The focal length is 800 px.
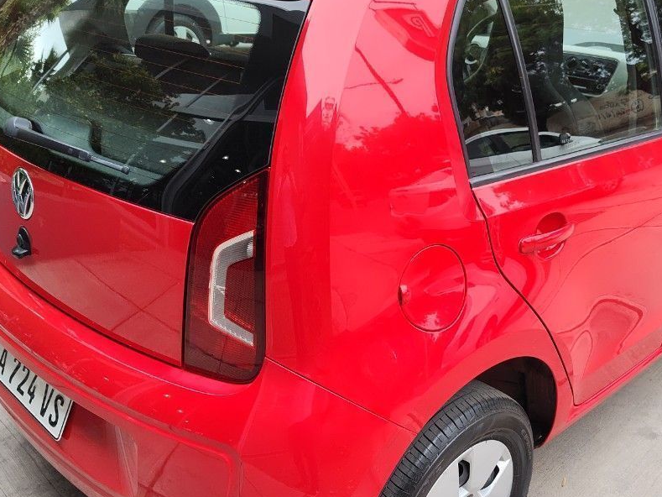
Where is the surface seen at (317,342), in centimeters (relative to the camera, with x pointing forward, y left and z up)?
(153, 2, -18)

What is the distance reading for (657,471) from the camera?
8.60 feet

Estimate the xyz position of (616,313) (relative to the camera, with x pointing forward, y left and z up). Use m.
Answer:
(2.27, -0.84, -0.19)

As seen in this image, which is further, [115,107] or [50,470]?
[50,470]

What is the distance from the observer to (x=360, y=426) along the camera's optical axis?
159 centimetres

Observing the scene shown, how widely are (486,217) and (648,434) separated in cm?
153

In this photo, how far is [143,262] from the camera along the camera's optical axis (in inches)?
65.9

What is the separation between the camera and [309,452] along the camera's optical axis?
5.09ft

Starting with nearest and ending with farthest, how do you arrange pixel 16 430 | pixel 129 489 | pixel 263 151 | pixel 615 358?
pixel 263 151, pixel 129 489, pixel 615 358, pixel 16 430

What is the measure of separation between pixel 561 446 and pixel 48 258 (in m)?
1.82

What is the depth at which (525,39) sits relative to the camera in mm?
1945

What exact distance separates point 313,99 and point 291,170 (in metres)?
0.14

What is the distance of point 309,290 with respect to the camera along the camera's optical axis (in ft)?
4.98

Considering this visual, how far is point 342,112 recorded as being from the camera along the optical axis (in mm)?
1531

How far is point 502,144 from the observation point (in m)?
1.85

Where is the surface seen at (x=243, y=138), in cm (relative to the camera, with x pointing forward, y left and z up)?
(155, 16, 21)

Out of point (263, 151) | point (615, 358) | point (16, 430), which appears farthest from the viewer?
point (16, 430)

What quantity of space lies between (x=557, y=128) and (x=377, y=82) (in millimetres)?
650

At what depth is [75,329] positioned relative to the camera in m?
1.88

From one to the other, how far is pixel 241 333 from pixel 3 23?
1.21 meters

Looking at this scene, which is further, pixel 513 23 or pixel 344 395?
pixel 513 23

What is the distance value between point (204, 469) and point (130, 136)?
71 centimetres

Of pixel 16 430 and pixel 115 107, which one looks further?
pixel 16 430
